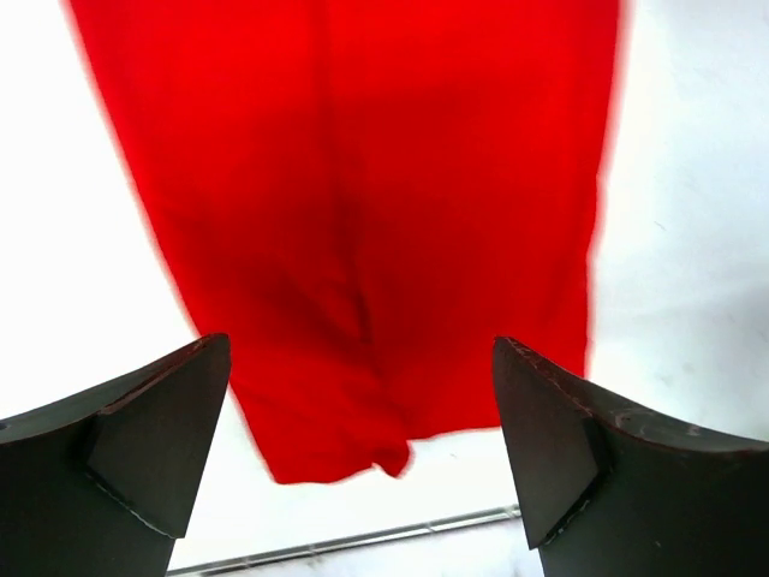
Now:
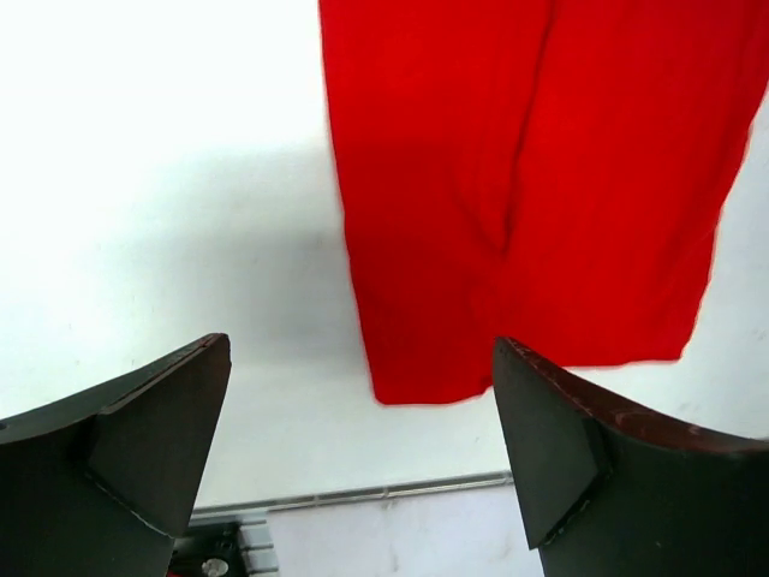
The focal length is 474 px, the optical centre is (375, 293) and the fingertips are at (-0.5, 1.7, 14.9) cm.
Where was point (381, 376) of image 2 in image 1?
[273, 458]
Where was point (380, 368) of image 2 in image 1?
[270, 451]
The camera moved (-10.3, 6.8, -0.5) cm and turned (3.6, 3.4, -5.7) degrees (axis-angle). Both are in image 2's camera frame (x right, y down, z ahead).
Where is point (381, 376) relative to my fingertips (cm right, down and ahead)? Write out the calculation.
Match in image 1: (273, 458)
Lens distortion: small
With the camera's turn undone = (273, 458) rotated by (-3.6, -3.4, 5.7) degrees = (222, 482)
Disparity in x = 222 - 381 = -159 px
Pixels from centre = 222 - 375 = -153 px
Depth = (focal length * move right - pixels from centre * move ahead) / disparity = (474 * (-10.3) - (-153) * (-0.5)) / (-159) = (-4882.2 - 76.5) / (-159) = -4958.7 / (-159) = 31.2 cm
Right of the camera = (x - centre x) * depth / focal length = (381 - 375) * 31.2 / 474 = 0.4 cm
Down from the camera = (y - centre y) * depth / focal length = (376 - 293) * 31.2 / 474 = 5.5 cm
Offset = (right, down, depth) - fingertips = (0.4, 5.5, 31.2) - (-0.5, 1.7, 14.9) = (0.9, 3.8, 16.3) cm
Between the fingers? no
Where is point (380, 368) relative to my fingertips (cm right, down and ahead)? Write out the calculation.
Match in image 1: (270, 451)
Lens distortion: small
With the camera's turn undone = (270, 451) rotated by (-3.6, -3.4, 5.7) degrees = (220, 474)
Disparity in x = 220 - 380 = -160 px
Pixels from centre = 220 - 375 = -155 px
Depth = (focal length * move right - pixels from centre * move ahead) / disparity = (474 * (-10.3) - (-155) * (-0.5)) / (-160) = (-4882.2 - 77.5) / (-160) = -4959.7 / (-160) = 31.0 cm
Right of the camera = (x - centre x) * depth / focal length = (380 - 375) * 31.0 / 474 = 0.3 cm
Down from the camera = (y - centre y) * depth / focal length = (368 - 293) * 31.0 / 474 = 4.9 cm
Offset = (right, down, depth) - fingertips = (0.3, 4.9, 31.0) - (-0.5, 1.7, 14.9) = (0.8, 3.2, 16.1) cm
Between the fingers? no
